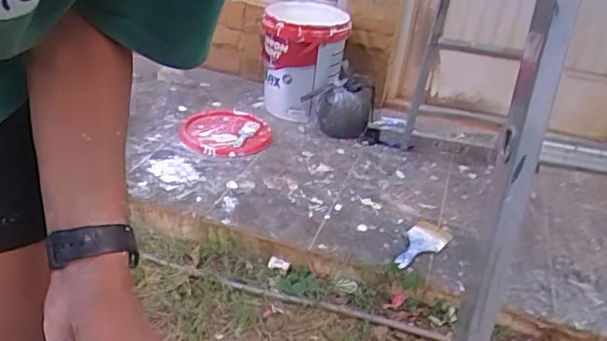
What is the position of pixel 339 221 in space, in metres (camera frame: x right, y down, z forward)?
(0.097, 0.139, 1.507)

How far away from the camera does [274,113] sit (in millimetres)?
1952

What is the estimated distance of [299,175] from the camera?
1.673m

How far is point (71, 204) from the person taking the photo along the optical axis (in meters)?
0.402

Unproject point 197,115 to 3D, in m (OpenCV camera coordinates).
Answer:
(-0.361, -0.187, 1.888)

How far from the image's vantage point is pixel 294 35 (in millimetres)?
1779

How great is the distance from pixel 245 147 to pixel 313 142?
0.755 feet

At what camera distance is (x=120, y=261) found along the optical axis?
0.392 metres

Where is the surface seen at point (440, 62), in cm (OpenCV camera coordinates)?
(51.0, -40.2, 207.0)

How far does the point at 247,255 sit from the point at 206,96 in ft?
2.903

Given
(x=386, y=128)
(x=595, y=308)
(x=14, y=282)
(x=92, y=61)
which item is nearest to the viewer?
(x=92, y=61)

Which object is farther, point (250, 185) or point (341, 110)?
point (341, 110)

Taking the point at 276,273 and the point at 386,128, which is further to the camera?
the point at 386,128

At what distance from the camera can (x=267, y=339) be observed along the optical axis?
1218 millimetres

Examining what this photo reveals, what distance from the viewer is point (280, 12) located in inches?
72.32

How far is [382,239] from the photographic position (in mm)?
1437

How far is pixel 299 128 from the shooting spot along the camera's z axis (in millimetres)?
1914

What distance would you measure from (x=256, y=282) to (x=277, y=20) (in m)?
0.891

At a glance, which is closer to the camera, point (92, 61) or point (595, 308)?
point (92, 61)

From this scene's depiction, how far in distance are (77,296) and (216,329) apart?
90.1cm

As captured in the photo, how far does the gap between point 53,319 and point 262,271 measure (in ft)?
3.341

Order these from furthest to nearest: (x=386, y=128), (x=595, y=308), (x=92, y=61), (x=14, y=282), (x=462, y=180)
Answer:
(x=386, y=128)
(x=462, y=180)
(x=595, y=308)
(x=14, y=282)
(x=92, y=61)

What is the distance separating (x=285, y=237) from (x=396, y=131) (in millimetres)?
657
